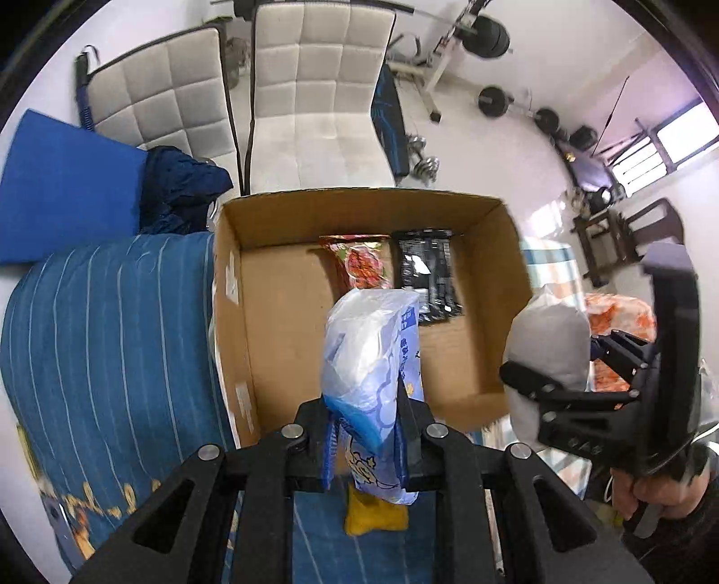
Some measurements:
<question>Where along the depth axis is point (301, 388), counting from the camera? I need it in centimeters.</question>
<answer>31.4 centimeters</answer>
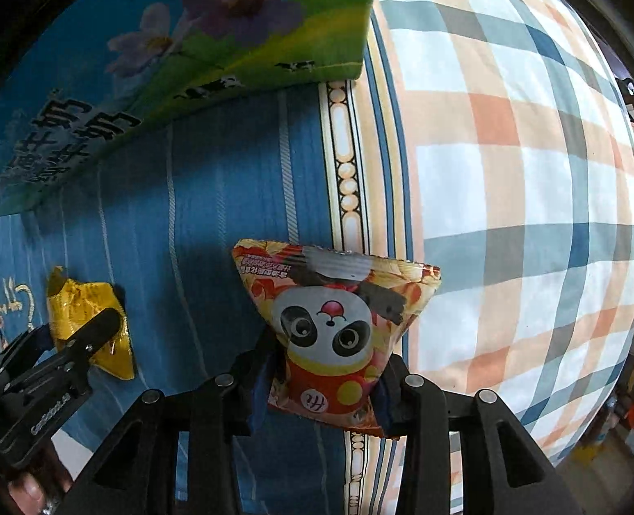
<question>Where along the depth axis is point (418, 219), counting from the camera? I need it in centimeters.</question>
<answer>11.0 centimeters</answer>
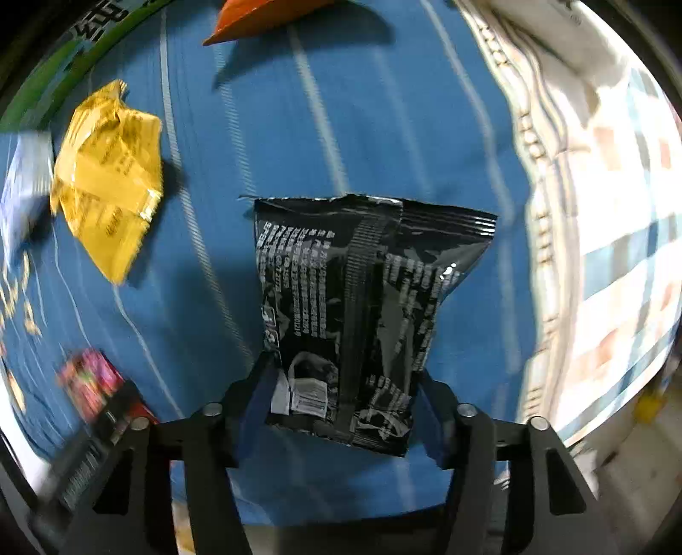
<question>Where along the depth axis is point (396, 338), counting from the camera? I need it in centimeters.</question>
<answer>8.6 centimeters</answer>
